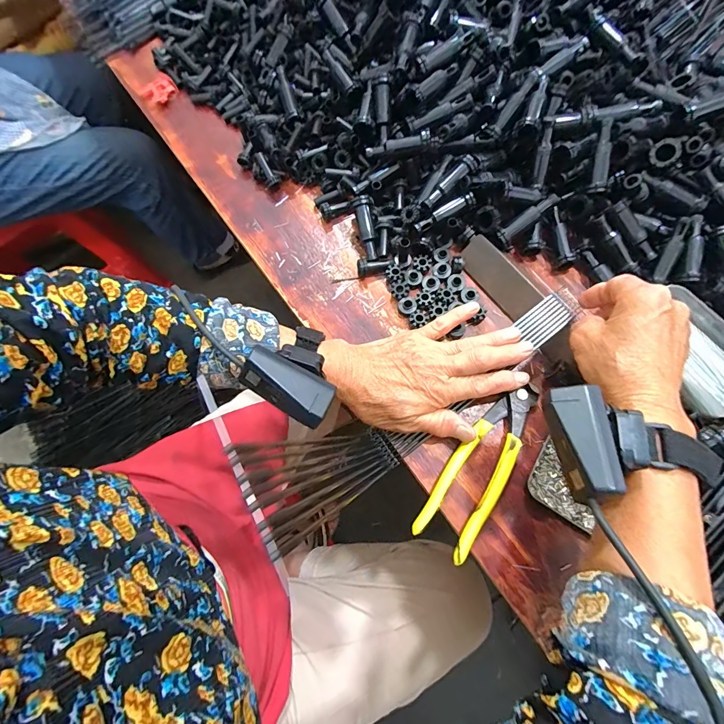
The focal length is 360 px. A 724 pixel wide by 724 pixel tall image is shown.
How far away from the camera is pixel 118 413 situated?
3.194 feet

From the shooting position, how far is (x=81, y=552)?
0.209 metres

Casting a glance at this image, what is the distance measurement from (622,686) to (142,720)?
0.772 feet

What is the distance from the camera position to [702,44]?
0.446 m

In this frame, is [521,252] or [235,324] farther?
[521,252]

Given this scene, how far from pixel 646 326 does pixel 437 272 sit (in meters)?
0.189

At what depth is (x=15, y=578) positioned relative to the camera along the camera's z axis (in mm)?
170

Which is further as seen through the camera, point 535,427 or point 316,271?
point 316,271

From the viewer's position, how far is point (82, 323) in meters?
0.241

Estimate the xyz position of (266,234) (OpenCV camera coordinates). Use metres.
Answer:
(-0.108, -0.144, 0.411)

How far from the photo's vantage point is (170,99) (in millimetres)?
482

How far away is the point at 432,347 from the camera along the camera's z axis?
332 mm

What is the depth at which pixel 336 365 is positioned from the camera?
30.8 centimetres

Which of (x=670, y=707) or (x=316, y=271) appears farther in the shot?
(x=316, y=271)

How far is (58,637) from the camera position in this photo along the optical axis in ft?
0.548

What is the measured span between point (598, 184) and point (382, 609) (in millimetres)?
525

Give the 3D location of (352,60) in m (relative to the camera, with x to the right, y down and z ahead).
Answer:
(-0.012, -0.361, 0.435)

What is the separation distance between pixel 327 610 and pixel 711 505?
0.404 meters

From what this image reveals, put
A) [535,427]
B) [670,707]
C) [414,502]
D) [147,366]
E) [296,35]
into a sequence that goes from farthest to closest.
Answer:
[414,502], [296,35], [535,427], [147,366], [670,707]

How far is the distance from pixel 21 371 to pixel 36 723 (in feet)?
0.539

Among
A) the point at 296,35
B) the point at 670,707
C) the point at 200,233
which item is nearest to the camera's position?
the point at 670,707

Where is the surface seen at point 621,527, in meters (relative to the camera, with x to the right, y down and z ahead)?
(0.154, 0.098, 0.215)

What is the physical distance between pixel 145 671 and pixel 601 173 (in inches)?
20.88
